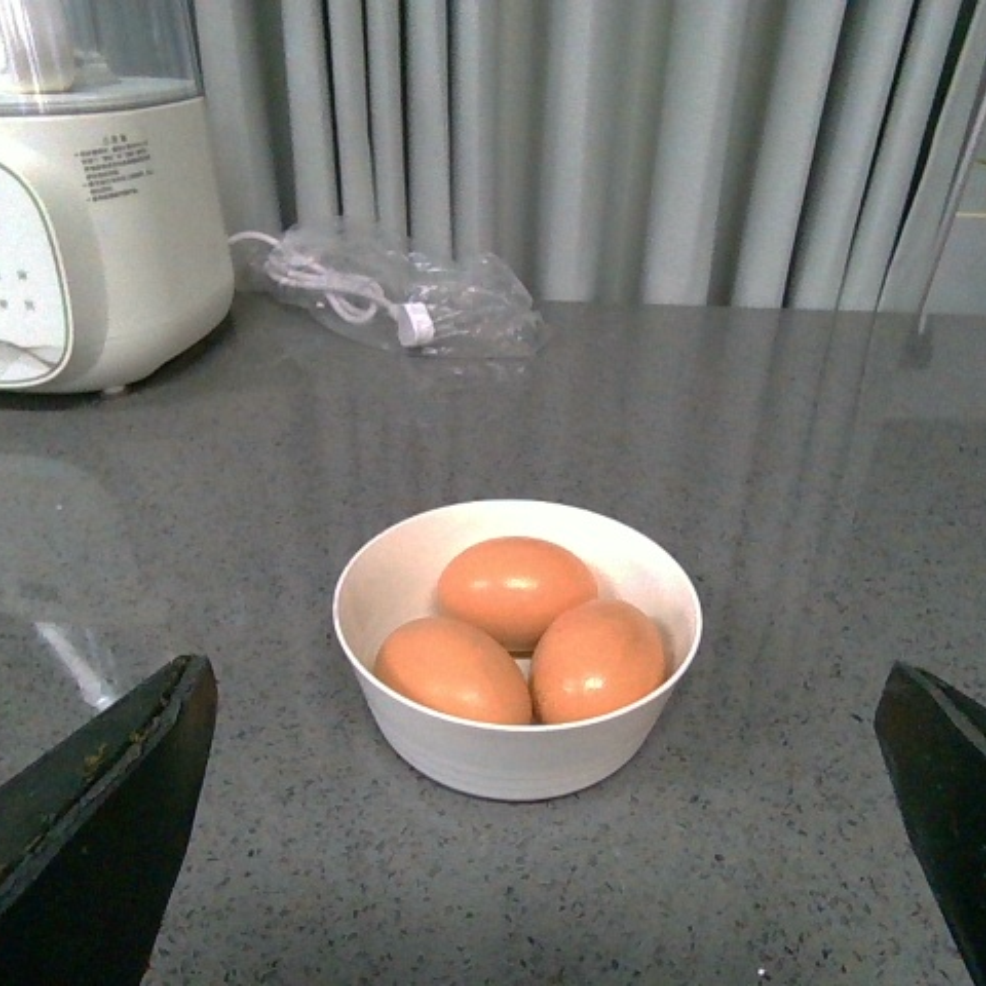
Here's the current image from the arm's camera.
Prompt: Do you need to move left to be aligned with the white kitchen machine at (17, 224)? Write 1 for yes and 0 for no.
Response: 1

Prompt: Is the egg at (600, 658) found on the right side of the jaws from the camera's view? Write 1 for yes and 0 for no.
Response: 1

Prompt: If the end effector travels 560 millimeters straight along where it's pointed, does it stop short of the white kitchen machine? Write 1 for yes and 0 for no.
Response: 0

